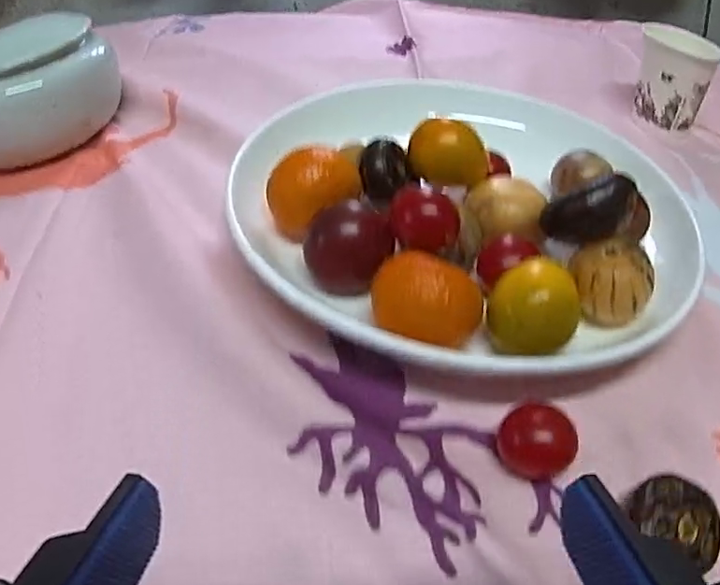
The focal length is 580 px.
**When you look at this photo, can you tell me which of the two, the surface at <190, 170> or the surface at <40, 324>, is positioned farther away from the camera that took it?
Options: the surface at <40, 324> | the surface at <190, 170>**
the surface at <190, 170>

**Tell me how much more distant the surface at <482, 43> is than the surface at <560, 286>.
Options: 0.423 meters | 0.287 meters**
0.287 meters

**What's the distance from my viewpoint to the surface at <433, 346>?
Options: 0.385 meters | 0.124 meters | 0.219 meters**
0.219 meters

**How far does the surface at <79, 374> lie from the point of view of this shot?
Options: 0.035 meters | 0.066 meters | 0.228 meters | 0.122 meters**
0.228 meters

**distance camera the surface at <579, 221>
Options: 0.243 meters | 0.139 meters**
0.243 meters

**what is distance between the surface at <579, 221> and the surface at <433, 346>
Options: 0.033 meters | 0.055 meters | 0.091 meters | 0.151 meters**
0.091 meters

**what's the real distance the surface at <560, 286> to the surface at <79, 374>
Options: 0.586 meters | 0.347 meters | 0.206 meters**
0.206 meters

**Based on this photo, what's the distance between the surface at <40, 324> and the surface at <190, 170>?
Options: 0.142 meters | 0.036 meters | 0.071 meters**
0.142 meters

